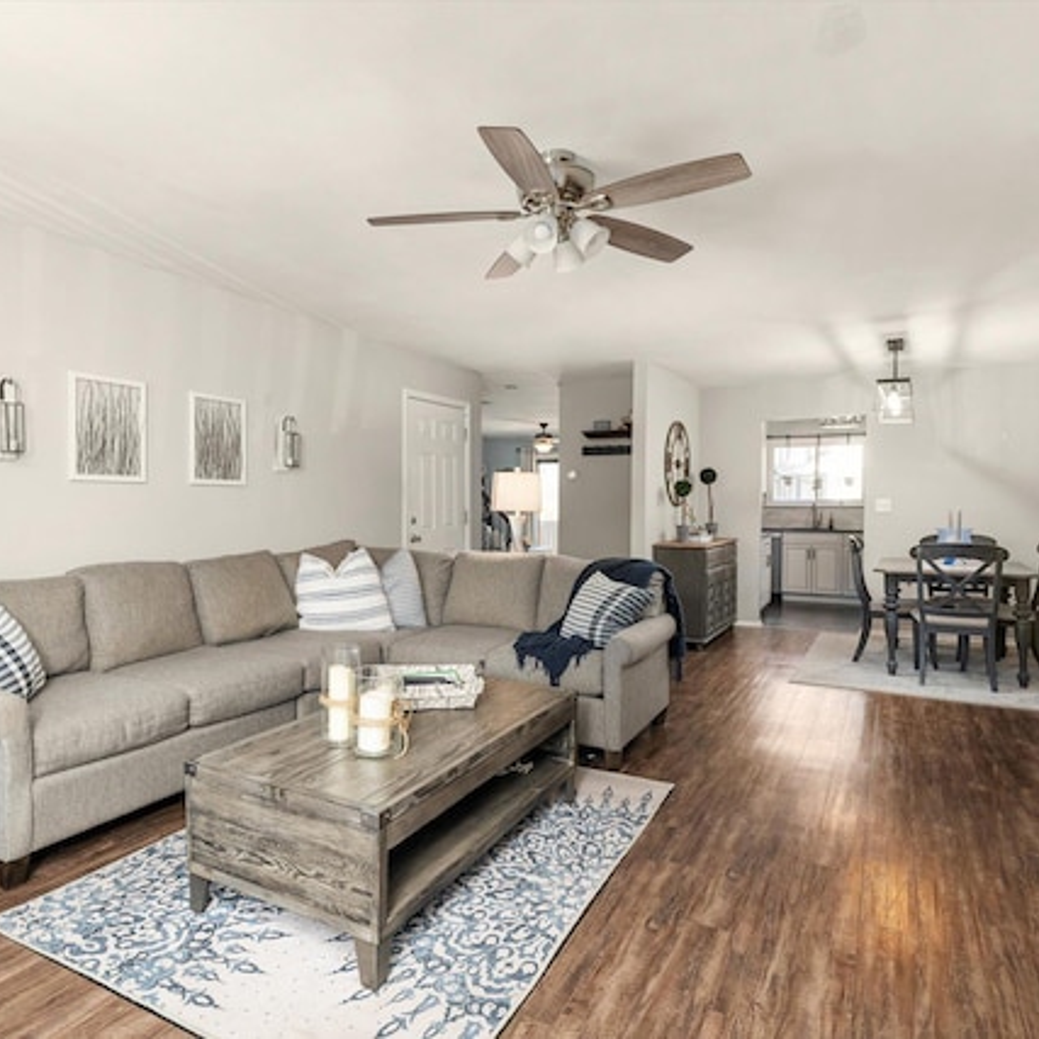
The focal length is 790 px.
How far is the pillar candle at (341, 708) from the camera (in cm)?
246.5
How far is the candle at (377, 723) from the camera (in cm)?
232.8
